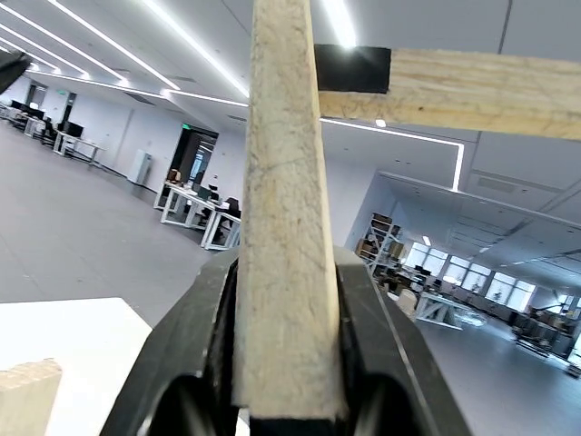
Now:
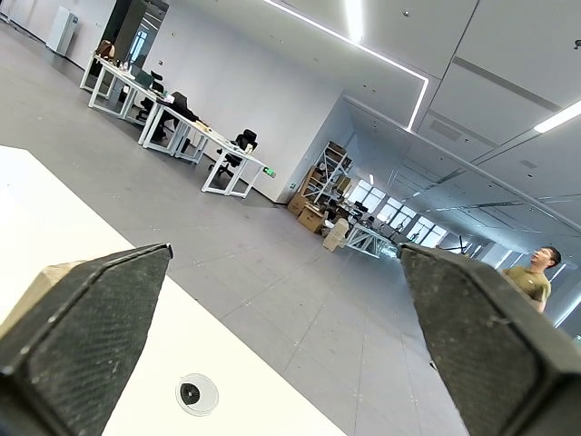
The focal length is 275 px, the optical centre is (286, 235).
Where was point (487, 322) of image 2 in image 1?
on the gripper
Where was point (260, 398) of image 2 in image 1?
out of view
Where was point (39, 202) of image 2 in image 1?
[131, 356]
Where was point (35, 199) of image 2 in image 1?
[128, 354]
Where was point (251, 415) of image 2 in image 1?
out of view
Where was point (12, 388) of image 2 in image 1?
on the gripper
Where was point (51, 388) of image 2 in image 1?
out of view
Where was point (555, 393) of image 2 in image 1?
on the gripper
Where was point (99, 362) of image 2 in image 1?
on the gripper
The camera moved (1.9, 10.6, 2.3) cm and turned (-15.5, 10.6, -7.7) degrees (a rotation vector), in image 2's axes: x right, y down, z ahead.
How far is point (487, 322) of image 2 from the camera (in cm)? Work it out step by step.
In image 1: it moves with the camera, so can't triangulate
Depth by eye ~ 5.7 cm
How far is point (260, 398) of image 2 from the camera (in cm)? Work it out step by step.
In image 1: out of view, so can't triangulate
Depth by eye ~ 39.4 cm
